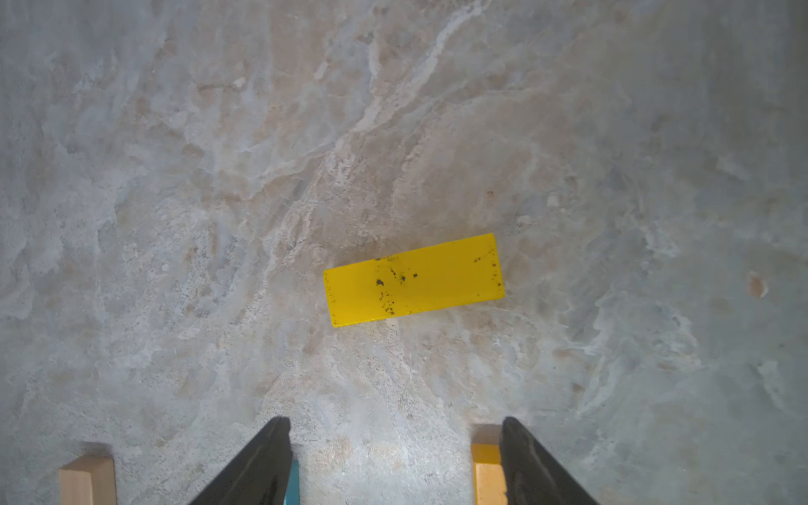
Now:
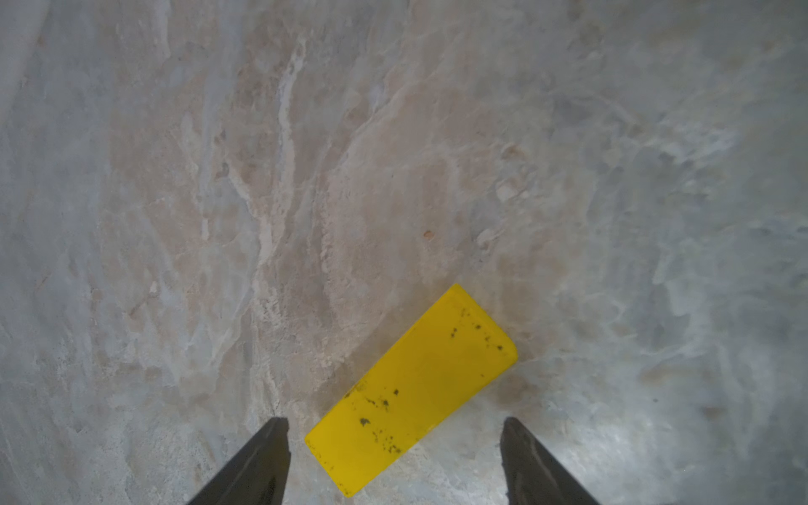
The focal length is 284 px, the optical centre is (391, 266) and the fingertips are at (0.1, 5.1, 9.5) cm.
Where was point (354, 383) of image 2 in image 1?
[375, 259]
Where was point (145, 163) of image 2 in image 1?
out of view
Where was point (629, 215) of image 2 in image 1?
[607, 260]
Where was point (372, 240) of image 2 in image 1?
[450, 171]
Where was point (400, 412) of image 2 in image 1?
[409, 289]
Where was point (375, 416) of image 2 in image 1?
[390, 283]
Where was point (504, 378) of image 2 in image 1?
[480, 311]
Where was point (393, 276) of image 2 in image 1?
[449, 205]
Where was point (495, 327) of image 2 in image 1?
[501, 273]
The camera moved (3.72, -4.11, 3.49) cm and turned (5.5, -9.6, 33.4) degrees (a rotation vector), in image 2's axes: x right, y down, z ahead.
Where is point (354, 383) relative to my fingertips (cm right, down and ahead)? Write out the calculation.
Same point in image 1: (375, 259)
Lens distortion: small, but non-square pixels can throw off triangulation
Depth ~ 12.9 cm
Right of the camera ~ -1.7 cm
Down from the camera ~ 5.0 cm
From the fingertips = (right, down, depth) - fingertips = (-1.7, 5.0, 12.9) - (0.1, 5.1, 9.5) = (-1.8, -0.1, 3.4) cm
Would the fingertips close on that exact spot? no
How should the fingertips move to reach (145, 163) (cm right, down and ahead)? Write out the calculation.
Same point in image 1: out of view, so can't triangulate
Depth ~ 16.3 cm
Right of the camera ~ -14.1 cm
Down from the camera ~ -5.6 cm
From the fingertips = (right, down, depth) - fingertips = (-14.1, -5.6, 16.3) - (0.1, 5.1, 9.5) = (-14.2, -10.7, 6.8) cm
Would the fingertips close on that exact spot? no
